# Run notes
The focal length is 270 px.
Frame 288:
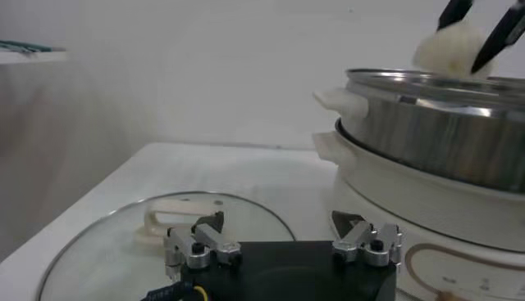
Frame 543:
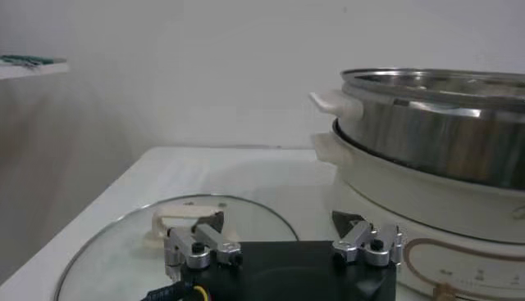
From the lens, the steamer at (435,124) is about 225 mm away.
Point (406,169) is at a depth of 250 mm.
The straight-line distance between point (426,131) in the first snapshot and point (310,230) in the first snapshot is 222 mm.
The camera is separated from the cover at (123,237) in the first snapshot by 348 mm.
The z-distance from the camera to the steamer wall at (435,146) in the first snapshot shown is 224 mm.
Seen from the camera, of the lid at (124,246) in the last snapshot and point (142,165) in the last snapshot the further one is point (142,165) in the last snapshot.
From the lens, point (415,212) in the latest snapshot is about 264 mm away.
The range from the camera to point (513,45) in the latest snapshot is 603 mm.
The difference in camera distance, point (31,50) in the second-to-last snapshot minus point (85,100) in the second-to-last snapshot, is -208 mm.
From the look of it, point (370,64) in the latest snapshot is 618 mm from the camera.
